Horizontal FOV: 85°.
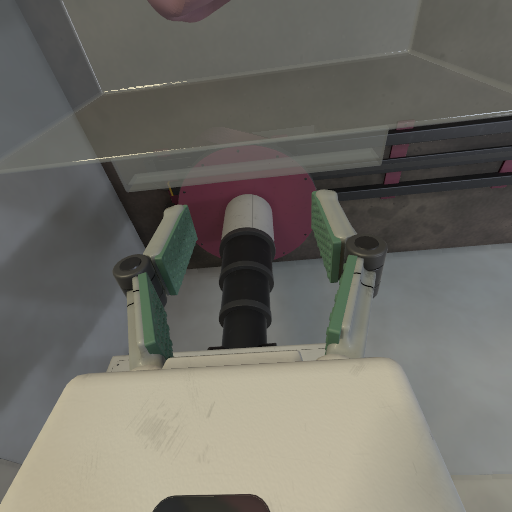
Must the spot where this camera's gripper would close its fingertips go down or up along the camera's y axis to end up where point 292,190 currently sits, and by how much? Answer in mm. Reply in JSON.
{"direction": "up", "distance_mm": 190}

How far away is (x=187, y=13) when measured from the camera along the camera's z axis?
25.3cm

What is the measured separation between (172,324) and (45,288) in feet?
1.84

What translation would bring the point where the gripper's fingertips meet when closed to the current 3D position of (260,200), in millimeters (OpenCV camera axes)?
(17, -158, 721)

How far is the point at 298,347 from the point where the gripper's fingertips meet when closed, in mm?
308

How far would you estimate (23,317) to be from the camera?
0.71 meters

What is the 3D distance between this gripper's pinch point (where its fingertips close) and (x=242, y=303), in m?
0.46

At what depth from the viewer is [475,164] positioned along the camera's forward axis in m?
1.09

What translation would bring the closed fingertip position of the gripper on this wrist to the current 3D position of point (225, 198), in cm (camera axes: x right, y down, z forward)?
(-9.6, -16.9, 74.0)

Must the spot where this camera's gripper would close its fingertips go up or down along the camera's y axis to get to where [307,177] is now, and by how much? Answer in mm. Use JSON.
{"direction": "up", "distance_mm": 222}

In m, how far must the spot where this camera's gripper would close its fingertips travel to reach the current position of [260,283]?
0.51

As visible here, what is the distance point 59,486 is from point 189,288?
138.9 centimetres

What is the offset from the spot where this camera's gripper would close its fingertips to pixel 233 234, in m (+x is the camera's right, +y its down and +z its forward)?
(-0.059, -0.041, 0.597)

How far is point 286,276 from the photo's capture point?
4.531 feet

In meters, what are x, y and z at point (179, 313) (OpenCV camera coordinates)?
(-0.357, 0.269, 1.291)

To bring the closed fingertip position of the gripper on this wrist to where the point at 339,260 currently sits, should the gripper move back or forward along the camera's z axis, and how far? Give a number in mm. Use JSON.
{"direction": "back", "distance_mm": 36}

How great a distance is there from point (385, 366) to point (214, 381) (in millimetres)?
36

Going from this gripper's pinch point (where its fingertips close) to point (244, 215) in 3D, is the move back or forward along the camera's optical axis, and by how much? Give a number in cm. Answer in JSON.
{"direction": "forward", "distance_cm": 64.5}

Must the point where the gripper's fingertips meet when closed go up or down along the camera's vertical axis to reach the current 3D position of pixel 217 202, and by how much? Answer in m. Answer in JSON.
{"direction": "up", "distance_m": 0.158}

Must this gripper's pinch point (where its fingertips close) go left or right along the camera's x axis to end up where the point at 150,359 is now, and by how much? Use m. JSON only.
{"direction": "left", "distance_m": 0.031}
